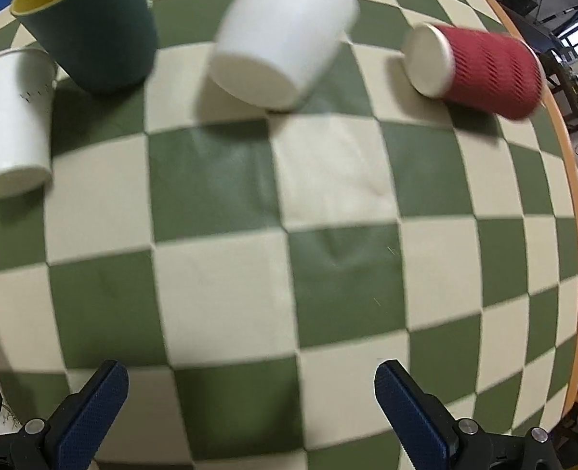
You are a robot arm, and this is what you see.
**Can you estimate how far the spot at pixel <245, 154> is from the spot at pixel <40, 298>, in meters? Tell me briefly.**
My estimate is 0.174 meters.

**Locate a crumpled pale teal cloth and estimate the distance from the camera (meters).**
I'd need a view that shows the crumpled pale teal cloth, and this one doesn't.

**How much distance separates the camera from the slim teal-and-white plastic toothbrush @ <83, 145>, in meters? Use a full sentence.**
I'd need a view that shows the slim teal-and-white plastic toothbrush, and this one doesn't.

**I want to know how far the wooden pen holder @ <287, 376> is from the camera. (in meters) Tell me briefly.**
I can't see the wooden pen holder here.

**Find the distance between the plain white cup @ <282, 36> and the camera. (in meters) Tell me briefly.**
Looks like 0.144 meters.

